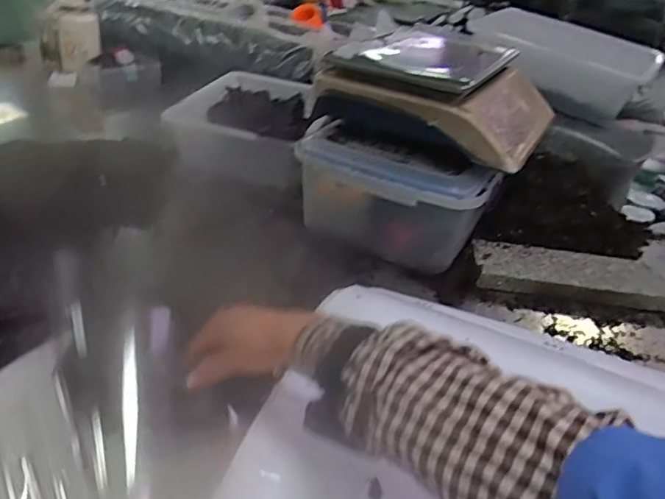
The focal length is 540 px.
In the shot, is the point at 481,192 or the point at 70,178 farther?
the point at 70,178

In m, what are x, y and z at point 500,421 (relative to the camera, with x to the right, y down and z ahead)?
(0.098, 0.100, 0.312)

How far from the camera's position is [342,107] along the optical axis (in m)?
0.849

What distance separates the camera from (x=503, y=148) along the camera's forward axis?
0.739 m

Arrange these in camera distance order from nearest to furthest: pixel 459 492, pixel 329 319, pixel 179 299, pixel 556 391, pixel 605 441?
pixel 605 441 → pixel 459 492 → pixel 556 391 → pixel 329 319 → pixel 179 299

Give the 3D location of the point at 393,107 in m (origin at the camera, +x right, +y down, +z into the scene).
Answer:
(0.091, -0.214, 0.804)

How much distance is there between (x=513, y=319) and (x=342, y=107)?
0.416 meters

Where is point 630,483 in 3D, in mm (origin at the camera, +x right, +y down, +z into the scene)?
(128, 101, 230)

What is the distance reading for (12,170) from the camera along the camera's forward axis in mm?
822

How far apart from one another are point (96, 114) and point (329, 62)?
2.760 feet

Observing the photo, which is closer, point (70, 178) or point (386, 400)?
point (386, 400)

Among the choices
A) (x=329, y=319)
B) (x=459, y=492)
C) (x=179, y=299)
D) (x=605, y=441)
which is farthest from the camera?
(x=179, y=299)

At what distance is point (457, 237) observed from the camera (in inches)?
31.24

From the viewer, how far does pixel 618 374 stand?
24.61 inches

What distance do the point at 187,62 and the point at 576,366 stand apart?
1.194 m

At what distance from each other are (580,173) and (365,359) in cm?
79.7

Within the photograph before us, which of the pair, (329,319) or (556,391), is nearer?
(556,391)

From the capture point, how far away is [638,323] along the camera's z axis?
2.611 ft

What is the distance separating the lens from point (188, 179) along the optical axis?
3.234 ft

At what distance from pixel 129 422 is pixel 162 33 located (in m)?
1.333

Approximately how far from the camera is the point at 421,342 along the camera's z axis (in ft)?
1.248

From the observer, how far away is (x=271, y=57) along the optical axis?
132.9cm

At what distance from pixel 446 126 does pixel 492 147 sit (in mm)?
72
